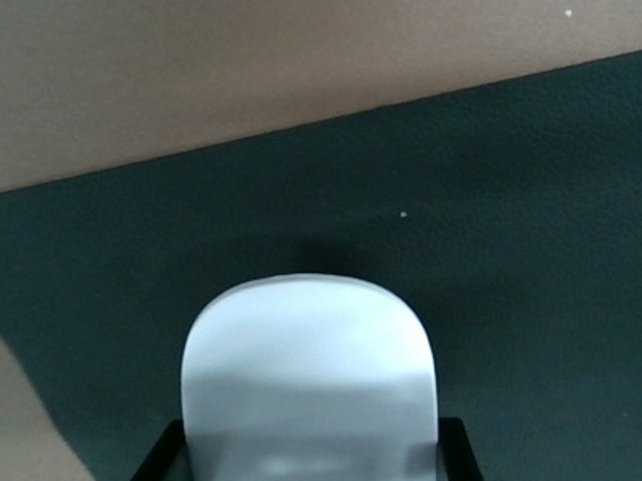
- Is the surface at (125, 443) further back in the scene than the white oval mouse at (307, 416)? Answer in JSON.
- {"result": true}
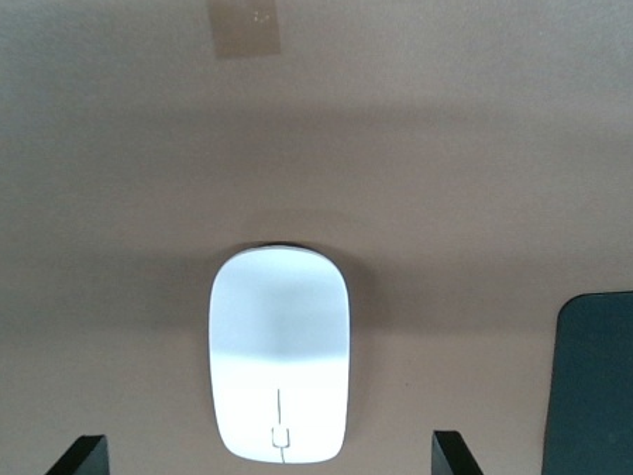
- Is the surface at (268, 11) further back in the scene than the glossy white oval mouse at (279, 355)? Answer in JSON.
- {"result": false}
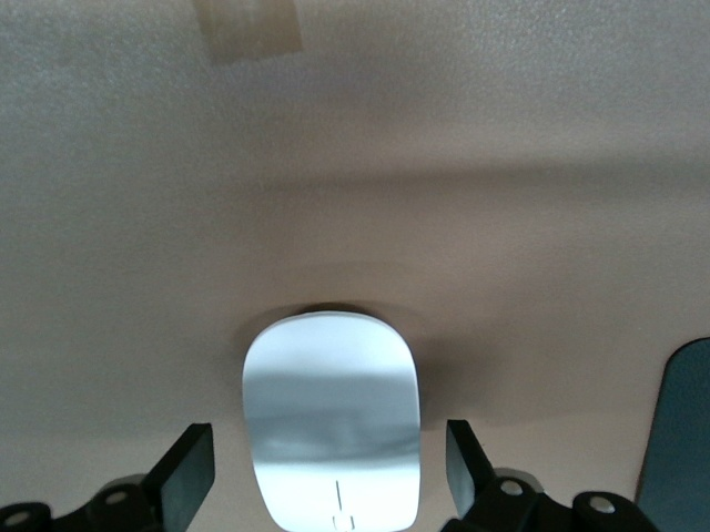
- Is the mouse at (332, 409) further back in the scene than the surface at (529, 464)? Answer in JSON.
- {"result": false}
